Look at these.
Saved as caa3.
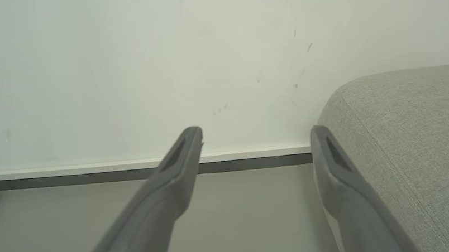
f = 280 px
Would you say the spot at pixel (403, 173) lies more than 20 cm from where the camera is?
yes
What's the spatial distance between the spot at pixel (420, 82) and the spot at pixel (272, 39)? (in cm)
approx. 31.1 cm
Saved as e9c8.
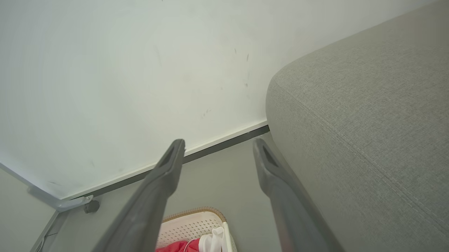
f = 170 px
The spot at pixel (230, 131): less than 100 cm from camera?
yes
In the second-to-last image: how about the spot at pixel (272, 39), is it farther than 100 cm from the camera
no
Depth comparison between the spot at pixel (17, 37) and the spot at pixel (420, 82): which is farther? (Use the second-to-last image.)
the spot at pixel (17, 37)
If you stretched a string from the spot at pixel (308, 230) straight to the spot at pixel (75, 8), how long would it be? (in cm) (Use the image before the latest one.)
approx. 68.0 cm
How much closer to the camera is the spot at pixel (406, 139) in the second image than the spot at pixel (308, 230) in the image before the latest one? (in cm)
40.5 cm
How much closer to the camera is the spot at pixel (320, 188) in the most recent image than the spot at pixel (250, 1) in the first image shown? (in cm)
24.0 cm
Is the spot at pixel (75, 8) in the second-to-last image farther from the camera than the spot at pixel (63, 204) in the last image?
no
